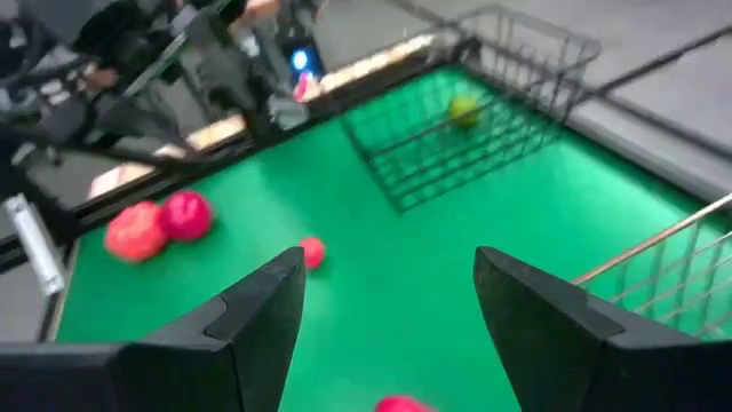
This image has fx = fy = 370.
Does the spot at x=79, y=125 or the spot at x=515, y=103 sit farther from the camera?

the spot at x=515, y=103

What's the camera-distance offset of the spot at x=448, y=173 beyond the spot at x=546, y=330?

approx. 42.4 centimetres

In terms of distance to the camera, which is greater: the spot at x=316, y=227 or the spot at x=563, y=357?

the spot at x=316, y=227

